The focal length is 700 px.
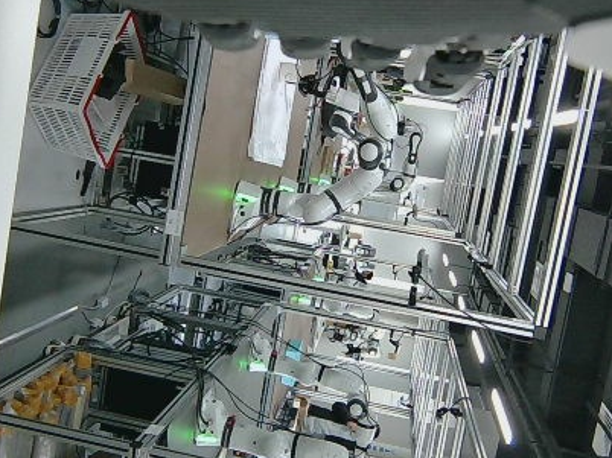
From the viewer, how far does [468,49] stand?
0.175 m

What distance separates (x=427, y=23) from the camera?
0.109 metres

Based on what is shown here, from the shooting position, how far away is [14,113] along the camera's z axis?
103.7 centimetres

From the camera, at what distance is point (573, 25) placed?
101 mm

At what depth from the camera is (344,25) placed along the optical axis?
4.41 inches
